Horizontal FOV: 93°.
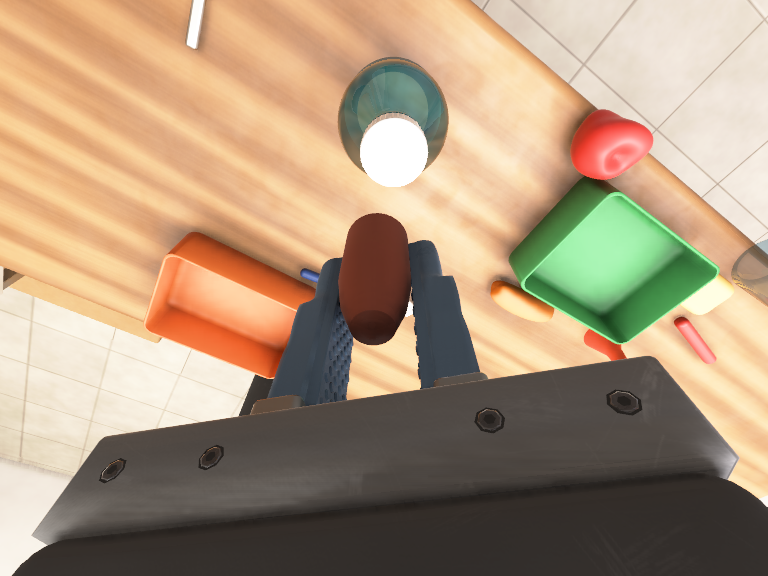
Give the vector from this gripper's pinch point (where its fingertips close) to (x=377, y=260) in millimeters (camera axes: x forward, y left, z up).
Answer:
(-36, 1, 1)

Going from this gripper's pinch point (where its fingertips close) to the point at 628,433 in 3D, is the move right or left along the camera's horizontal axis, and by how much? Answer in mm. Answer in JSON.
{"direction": "right", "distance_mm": 36}

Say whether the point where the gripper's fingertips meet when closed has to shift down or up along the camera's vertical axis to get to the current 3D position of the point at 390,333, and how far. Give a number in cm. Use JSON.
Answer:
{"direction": "down", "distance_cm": 2.1}

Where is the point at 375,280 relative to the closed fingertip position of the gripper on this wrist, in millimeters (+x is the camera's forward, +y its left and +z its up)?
(-43, 2, -6)

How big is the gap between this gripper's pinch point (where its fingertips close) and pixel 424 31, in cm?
24.6

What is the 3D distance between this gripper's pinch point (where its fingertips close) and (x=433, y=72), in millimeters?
239

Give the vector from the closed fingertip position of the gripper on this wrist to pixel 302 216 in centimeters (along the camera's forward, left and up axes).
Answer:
(23.3, 8.6, 6.8)

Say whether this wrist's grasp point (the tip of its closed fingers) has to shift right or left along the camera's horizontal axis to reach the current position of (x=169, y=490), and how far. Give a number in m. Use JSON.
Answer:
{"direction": "left", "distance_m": 0.036}

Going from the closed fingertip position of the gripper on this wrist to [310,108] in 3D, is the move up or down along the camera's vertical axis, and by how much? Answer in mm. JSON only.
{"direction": "up", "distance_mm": 153}

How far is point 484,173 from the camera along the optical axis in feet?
1.178

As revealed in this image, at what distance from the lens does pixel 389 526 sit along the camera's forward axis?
0.050 meters

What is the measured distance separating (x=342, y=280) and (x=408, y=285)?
0.072 feet

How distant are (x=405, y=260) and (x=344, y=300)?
0.028m

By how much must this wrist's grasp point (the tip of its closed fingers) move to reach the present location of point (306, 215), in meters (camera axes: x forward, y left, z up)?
(0.233, 0.081, 0.069)

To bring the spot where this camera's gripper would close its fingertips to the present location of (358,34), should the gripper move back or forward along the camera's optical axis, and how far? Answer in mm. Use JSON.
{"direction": "forward", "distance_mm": 142}

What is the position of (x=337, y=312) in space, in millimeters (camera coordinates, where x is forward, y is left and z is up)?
(122, 16, -8)

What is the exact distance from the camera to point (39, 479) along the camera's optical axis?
2.099 m

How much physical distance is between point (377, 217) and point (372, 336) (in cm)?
5.7

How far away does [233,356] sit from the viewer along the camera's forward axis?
44.6 centimetres

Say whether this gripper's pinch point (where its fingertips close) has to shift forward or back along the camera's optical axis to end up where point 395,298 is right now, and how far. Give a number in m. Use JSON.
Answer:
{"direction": "back", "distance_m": 0.043}
